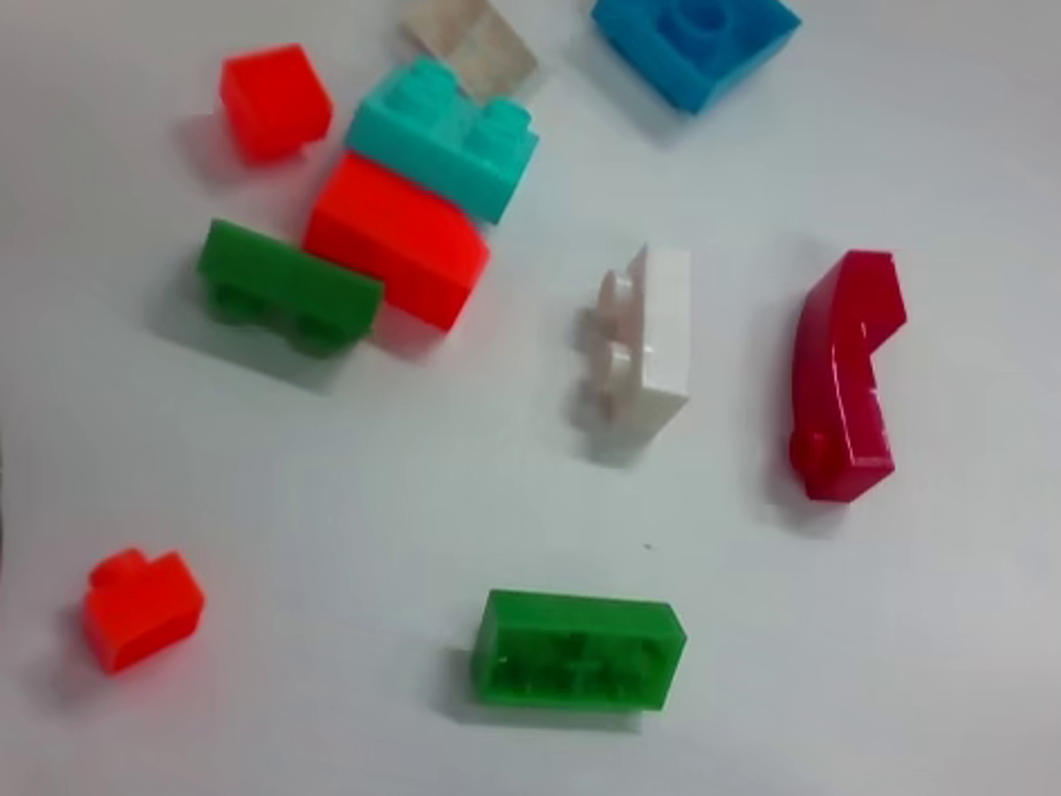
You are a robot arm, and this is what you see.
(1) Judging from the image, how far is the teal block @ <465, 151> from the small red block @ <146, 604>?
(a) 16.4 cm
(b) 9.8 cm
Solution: (b)
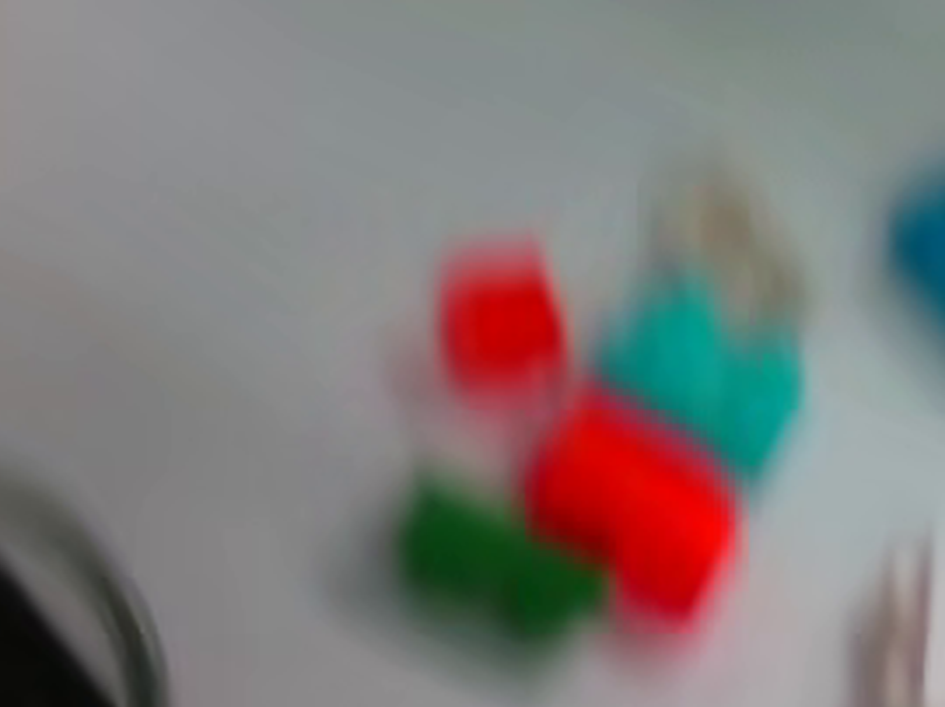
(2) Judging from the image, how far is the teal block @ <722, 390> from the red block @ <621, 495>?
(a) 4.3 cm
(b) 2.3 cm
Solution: (b)
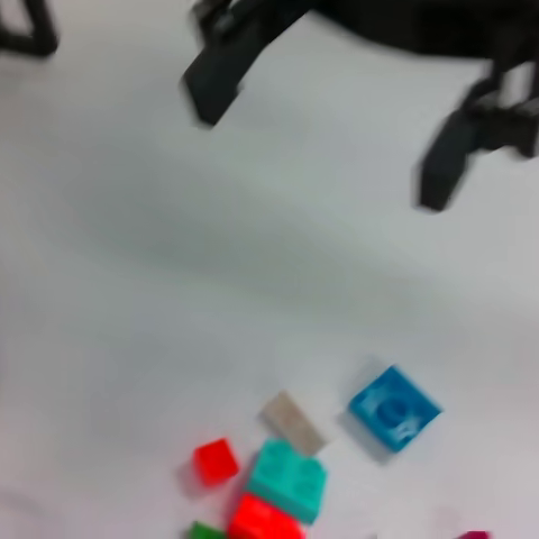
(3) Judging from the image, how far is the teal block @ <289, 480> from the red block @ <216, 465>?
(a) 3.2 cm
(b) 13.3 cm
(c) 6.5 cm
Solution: (a)
